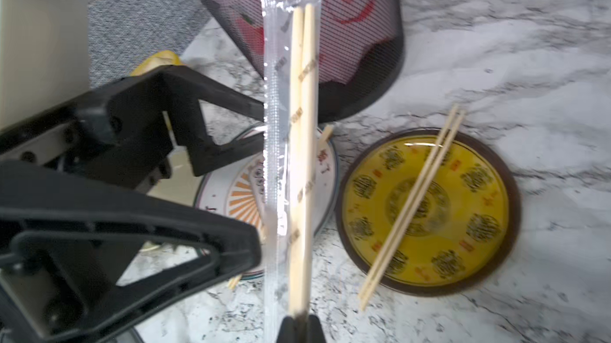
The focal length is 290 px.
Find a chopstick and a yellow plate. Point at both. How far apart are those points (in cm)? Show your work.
Chopstick: pixel (444, 140), depth ~ 28.4 cm
Yellow plate: pixel (462, 231), depth ~ 24.6 cm
Offset across the image ~ 7.5 cm
Depth offset = 28.4 - 24.6 = 3.8 cm
Total distance = sqrt(offset across the image**2 + depth offset**2) = sqrt(7.5**2 + 3.8**2) = 8.4 cm
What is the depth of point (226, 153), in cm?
17.9
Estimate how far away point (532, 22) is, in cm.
32.4
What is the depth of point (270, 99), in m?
0.105
